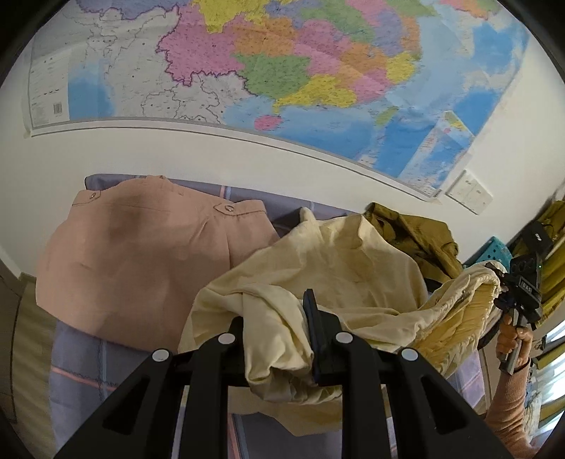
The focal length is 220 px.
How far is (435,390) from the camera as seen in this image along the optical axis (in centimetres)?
4.4

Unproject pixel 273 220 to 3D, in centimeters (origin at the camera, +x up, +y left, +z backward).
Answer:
(3.3, 1.5, -40.9)

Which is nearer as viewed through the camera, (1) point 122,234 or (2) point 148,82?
(2) point 148,82

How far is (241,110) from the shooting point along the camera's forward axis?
268mm

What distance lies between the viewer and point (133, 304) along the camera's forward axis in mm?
222

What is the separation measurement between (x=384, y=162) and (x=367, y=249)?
16.8 cm

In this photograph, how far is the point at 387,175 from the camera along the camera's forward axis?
38.2cm

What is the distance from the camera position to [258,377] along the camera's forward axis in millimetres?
67

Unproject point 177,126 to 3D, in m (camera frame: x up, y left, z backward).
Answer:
(0.167, 0.156, -0.268)

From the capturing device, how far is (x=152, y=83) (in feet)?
0.647

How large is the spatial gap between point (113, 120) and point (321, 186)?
15.28 inches

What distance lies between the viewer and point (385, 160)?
35.4 cm

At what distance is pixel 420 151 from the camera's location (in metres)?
0.332

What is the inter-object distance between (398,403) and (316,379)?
3.3cm

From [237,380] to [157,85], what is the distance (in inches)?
12.96

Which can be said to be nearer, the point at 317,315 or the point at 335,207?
the point at 317,315

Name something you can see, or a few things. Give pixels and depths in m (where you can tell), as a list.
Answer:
- purple bed (81, 357)
- pink garment (141, 261): 0.253 m
- teal basket (494, 251)
- large pale yellow garment (335, 268): 0.358 m
- olive garment (417, 237): 0.415 m
- wall map (283, 71): 0.224 m

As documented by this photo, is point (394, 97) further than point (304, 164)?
No
